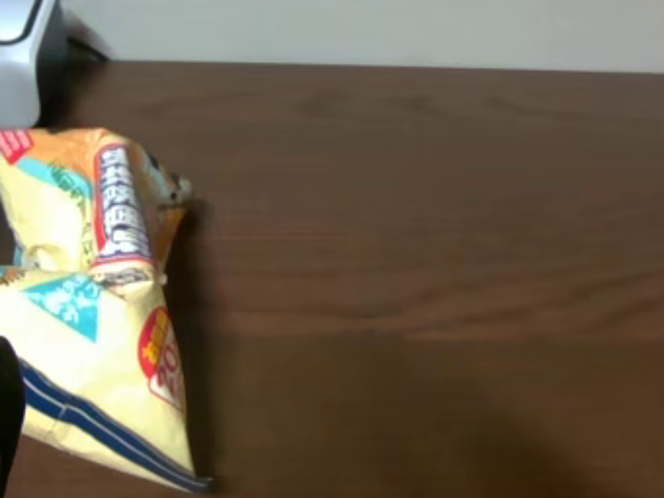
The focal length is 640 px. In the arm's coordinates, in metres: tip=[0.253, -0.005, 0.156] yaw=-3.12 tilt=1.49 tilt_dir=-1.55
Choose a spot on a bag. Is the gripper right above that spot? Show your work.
Bag: pixel (88, 303)
Spot straight below the gripper: below the picture
Error right in the picture ≈ -0.088 m
Error up in the picture ≈ 0.108 m
Picture right, in the arm's axes = (cos(yaw), sin(yaw)) = (cos(-3.12), sin(-3.12)) = (-1.000, -0.022)
Picture up, in the arm's axes = (-sin(yaw), cos(yaw)) = (0.022, -1.000)
Move = error right × picture right + error up × picture up = -0.088 × (-1.000, -0.022) + 0.108 × (0.022, -1.000) = (0.090, -0.106) m
Goal = tip + move = (0.253, -0.005) + (0.090, -0.106) = (0.343, -0.111) m
Distance to move = √(0.090² + (-0.106)²) = 0.139 m
Lined up (within 0.02 m)? 0.139 ≥ 0.02, so no
